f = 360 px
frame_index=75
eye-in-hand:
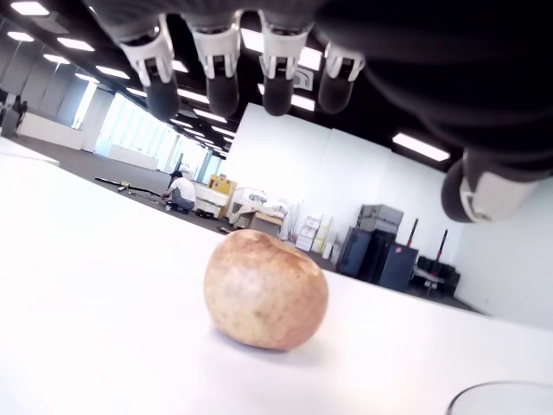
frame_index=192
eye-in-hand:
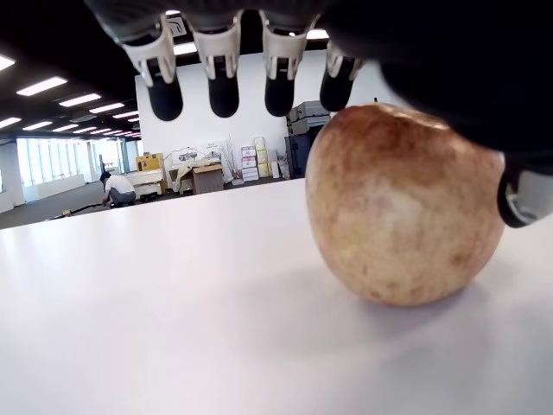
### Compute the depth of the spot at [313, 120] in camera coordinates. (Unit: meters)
5.353

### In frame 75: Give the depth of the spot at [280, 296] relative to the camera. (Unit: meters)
0.206

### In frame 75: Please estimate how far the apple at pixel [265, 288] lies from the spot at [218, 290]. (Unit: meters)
0.030

